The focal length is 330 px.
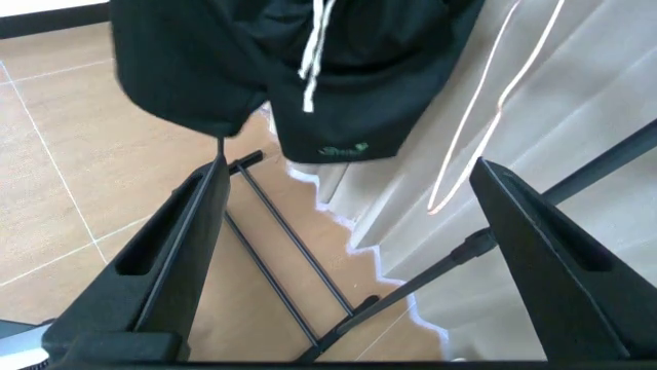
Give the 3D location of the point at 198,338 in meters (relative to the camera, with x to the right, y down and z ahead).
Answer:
(-0.386, 0.473, 0.997)

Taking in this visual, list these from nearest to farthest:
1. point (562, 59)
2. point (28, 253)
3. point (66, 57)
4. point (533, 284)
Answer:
point (533, 284)
point (562, 59)
point (28, 253)
point (66, 57)

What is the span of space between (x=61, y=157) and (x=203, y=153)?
47.9 cm

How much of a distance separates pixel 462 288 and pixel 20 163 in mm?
1560

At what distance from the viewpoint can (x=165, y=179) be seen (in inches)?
48.53

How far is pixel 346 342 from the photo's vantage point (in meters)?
1.11

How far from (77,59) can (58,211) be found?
0.71 meters

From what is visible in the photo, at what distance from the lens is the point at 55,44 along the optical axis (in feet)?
4.60

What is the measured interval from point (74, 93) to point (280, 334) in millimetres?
1222

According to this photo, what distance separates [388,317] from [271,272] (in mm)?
448

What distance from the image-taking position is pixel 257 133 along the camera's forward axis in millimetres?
1447

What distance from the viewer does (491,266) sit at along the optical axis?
0.99 metres

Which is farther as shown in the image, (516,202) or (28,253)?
(28,253)

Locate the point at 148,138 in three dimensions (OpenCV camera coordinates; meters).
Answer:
(-0.697, -0.172, 1.298)

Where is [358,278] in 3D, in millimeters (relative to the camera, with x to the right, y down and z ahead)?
(121, 355, 1234)

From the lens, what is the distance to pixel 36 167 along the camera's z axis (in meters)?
1.12

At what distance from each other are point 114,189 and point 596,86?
1360 millimetres

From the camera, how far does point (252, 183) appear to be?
1303 mm

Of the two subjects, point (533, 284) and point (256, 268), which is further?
point (256, 268)

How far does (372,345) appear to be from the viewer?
3.688 ft

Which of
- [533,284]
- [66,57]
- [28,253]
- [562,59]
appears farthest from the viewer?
[66,57]

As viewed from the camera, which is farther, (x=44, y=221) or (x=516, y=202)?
(x=44, y=221)

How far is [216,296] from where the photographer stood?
42.20 inches
